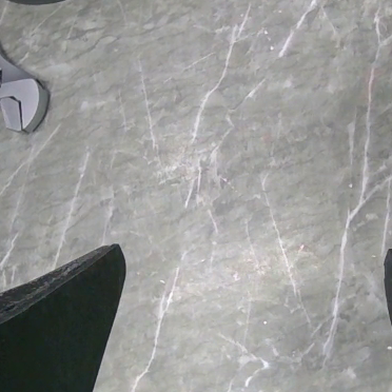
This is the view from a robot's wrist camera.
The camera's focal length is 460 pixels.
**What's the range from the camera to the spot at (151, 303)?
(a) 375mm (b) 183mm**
a

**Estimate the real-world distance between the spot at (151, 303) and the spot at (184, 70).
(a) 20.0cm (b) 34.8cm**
a

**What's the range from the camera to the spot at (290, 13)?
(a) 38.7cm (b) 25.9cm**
a

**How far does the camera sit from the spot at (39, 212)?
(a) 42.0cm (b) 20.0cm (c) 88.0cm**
a

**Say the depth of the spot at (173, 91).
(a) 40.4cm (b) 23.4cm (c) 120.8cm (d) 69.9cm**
a

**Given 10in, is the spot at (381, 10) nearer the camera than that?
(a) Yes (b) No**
b

